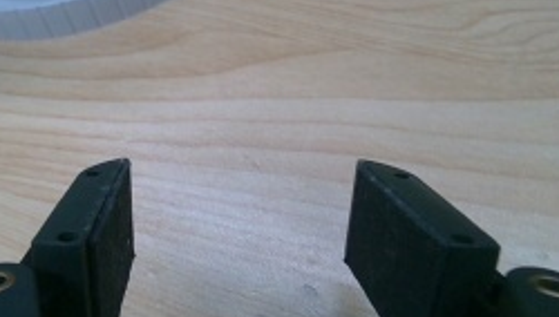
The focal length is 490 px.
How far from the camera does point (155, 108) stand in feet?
0.53

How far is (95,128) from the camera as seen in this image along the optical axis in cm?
15.9

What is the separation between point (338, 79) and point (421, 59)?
27 millimetres

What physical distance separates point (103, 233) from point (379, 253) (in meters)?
0.05

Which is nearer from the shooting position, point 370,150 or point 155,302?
point 155,302

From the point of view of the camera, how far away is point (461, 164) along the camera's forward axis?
5.59 inches

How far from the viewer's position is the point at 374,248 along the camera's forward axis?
3.70 inches

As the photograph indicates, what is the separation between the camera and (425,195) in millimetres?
90

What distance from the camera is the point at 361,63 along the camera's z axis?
16.7cm

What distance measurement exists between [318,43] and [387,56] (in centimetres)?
2.4

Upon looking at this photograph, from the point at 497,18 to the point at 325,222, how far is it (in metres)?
0.10

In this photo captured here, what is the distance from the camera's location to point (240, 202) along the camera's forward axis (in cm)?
13.9

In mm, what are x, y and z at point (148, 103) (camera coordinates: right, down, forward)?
(-45, -19, 164)

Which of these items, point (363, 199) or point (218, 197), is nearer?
point (363, 199)

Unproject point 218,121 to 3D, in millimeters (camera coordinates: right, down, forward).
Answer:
(-20, -12, 157)

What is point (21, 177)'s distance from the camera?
14.9 centimetres

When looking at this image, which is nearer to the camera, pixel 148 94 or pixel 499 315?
pixel 499 315

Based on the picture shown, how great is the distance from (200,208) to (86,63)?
3.26 inches

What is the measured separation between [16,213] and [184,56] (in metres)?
0.08

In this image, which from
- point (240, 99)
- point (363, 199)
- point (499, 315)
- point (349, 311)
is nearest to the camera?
point (499, 315)

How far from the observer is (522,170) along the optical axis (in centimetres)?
13.9

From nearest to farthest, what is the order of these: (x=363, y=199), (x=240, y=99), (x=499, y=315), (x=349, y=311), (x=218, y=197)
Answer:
(x=499, y=315) → (x=363, y=199) → (x=349, y=311) → (x=218, y=197) → (x=240, y=99)

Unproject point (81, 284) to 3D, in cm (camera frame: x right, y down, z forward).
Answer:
(-3.0, 1.9, 6.8)
